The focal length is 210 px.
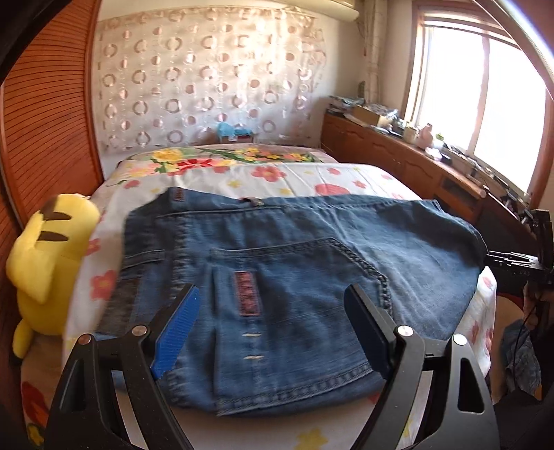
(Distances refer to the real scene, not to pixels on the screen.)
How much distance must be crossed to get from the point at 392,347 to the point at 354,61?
2.669 meters

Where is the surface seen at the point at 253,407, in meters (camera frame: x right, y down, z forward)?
(-0.012, 0.116, 0.109)

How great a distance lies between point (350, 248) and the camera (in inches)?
9.30

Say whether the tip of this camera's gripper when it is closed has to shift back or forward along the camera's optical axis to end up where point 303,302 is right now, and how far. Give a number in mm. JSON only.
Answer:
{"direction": "forward", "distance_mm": 51}

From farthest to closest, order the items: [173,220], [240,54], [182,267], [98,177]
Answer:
[240,54], [98,177], [173,220], [182,267]

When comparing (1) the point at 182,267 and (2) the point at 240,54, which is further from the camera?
(2) the point at 240,54

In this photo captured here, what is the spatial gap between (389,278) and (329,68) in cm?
235.9

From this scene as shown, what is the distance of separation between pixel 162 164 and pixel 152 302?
3.614 ft

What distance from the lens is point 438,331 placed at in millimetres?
150

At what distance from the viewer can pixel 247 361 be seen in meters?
0.135

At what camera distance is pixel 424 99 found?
132.4 cm

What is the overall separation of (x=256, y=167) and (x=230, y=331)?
354 mm

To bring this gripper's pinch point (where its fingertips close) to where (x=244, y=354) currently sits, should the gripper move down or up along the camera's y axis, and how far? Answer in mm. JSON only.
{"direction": "down", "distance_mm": 52}

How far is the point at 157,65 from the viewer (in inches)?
48.80

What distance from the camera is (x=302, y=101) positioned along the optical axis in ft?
6.073

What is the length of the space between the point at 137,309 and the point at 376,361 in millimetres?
187

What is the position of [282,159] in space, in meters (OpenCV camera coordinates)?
(0.066, -0.452, 1.250)

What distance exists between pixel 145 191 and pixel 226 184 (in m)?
0.148

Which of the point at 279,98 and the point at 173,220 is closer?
the point at 173,220

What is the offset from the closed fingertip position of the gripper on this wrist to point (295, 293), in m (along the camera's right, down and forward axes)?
(0.022, 0.018, 0.058)

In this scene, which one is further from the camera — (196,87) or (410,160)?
(196,87)

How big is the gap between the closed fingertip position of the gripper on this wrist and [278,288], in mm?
63

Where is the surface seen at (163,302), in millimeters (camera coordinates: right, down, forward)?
(-95, 59, 167)

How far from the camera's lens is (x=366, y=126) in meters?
1.562

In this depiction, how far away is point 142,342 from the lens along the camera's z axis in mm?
61

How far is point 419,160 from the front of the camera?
116.5cm

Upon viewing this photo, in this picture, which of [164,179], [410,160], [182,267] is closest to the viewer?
[182,267]
